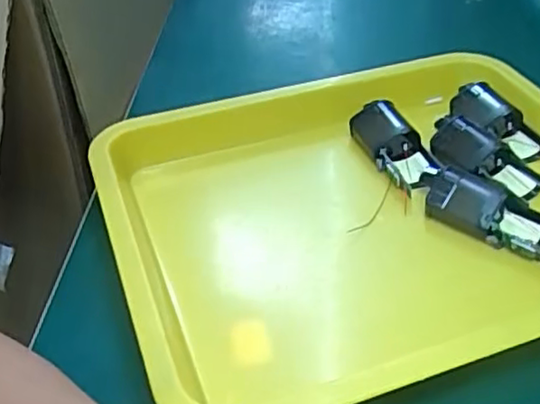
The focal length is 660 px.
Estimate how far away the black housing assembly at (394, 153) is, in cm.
46.8
